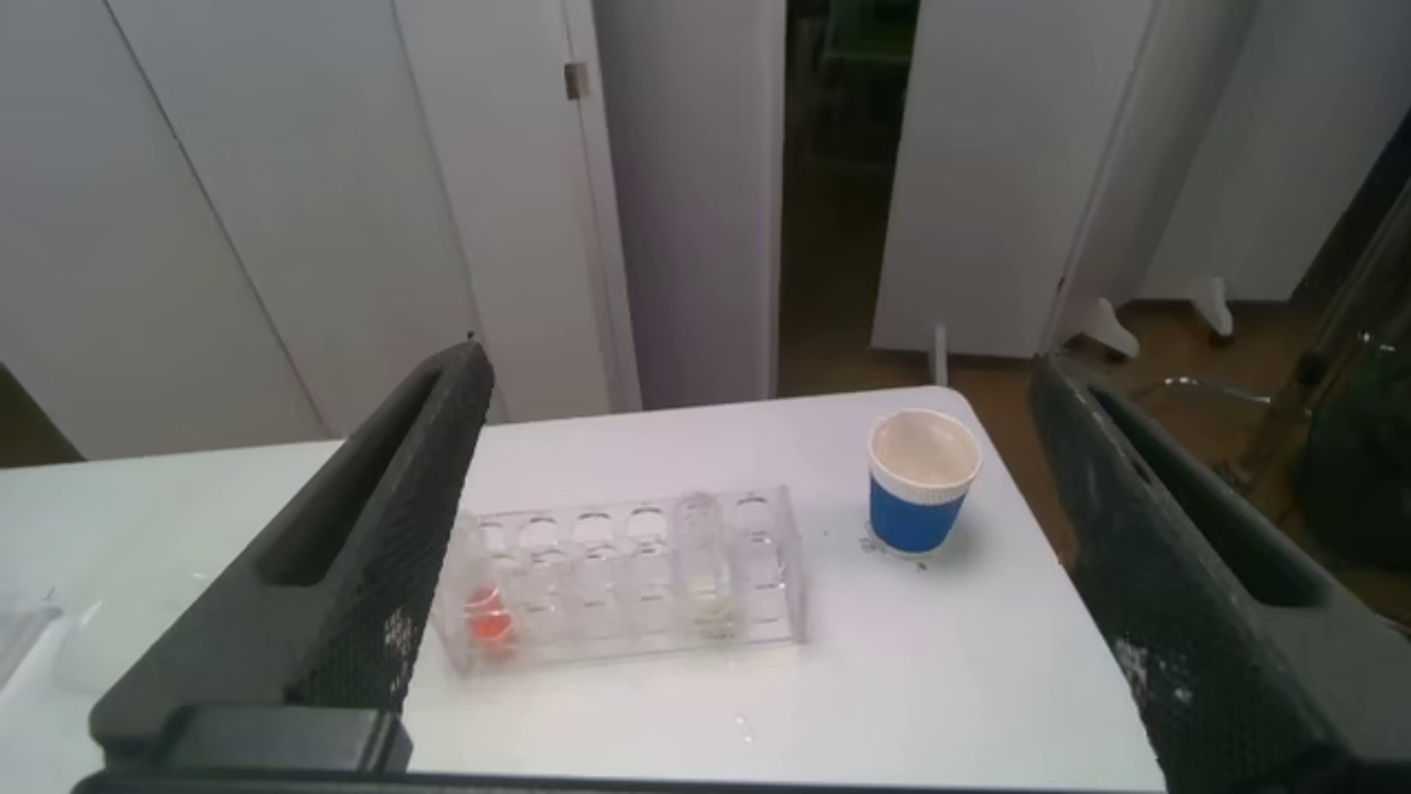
The blue-and-white cup: how wide? Answer in a sentence. The blue-and-white cup has a width of 65 mm.
Please, the length of the blue-and-white cup? Answer in a sentence. Physically, the blue-and-white cup is about 104 mm in length.
